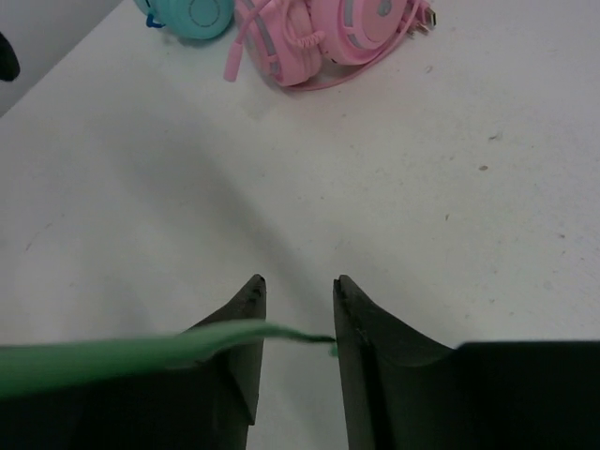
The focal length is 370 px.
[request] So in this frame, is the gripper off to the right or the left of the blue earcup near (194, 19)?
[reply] Right.
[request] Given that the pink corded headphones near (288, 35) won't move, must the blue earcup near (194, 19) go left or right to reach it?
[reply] Right.
